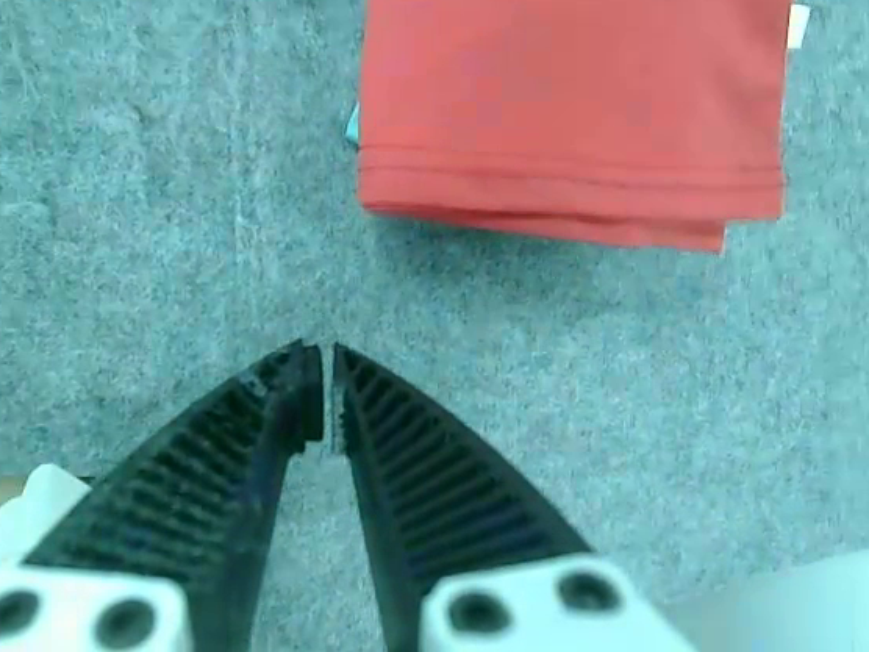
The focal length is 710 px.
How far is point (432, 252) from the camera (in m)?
0.288
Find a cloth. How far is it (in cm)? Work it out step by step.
Pixel: (575, 58)
Opposite edges: (363, 51), (784, 78)
Apparent size = √((784 − 363)² + (78 − 51)²) = 422 px
Real size ≈ 14.7 cm
Distance from the camera = focal length × real size / apparent size = 710 × 14.7 / 422 = 24.7 cm
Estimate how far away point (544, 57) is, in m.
0.231
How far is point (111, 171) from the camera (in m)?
0.241
